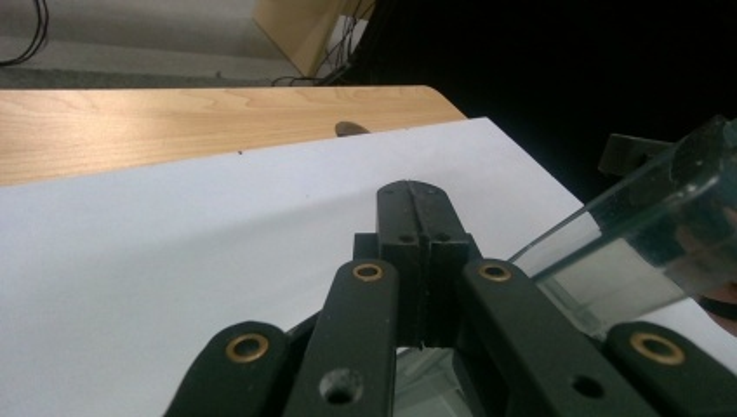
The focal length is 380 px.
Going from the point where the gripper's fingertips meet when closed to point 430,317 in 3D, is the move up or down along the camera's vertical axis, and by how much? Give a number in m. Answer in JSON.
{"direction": "down", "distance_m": 0.022}

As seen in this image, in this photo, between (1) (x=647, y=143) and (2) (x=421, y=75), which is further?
(2) (x=421, y=75)

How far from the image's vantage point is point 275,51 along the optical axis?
6.194ft

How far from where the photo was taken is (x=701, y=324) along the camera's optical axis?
398 mm

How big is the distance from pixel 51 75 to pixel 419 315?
5.050ft

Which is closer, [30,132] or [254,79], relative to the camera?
[30,132]

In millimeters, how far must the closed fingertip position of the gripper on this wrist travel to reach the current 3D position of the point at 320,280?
125

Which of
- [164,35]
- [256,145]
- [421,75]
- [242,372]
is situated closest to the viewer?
[242,372]

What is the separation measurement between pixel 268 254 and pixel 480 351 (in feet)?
0.552

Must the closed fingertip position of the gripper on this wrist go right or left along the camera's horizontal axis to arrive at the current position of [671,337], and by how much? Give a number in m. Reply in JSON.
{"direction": "right", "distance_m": 0.037}

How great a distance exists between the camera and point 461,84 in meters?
1.153

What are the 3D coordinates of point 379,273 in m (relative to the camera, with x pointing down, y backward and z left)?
(0.013, -0.075, -0.002)

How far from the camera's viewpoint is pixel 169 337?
166 mm

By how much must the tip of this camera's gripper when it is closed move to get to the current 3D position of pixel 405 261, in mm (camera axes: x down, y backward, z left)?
(10, 29, 2)

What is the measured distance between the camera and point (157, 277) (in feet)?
0.596

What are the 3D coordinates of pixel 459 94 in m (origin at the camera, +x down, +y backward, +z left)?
(-0.351, -1.161, -0.281)

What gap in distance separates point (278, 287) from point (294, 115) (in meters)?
0.212

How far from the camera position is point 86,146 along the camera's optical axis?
23.9cm

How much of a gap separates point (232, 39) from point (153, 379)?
194.0 centimetres

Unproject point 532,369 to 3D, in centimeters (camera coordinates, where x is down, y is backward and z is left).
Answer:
(2.2, -5.1, -2.2)

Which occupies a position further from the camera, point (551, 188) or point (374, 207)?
point (551, 188)

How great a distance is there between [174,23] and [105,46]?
1.269ft

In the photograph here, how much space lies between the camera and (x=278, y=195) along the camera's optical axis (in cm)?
25.5

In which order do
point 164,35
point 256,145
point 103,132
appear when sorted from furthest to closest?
1. point 164,35
2. point 256,145
3. point 103,132

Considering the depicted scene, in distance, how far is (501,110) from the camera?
1076 millimetres

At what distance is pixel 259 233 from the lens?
0.227 m

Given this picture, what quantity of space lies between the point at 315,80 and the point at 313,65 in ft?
0.234
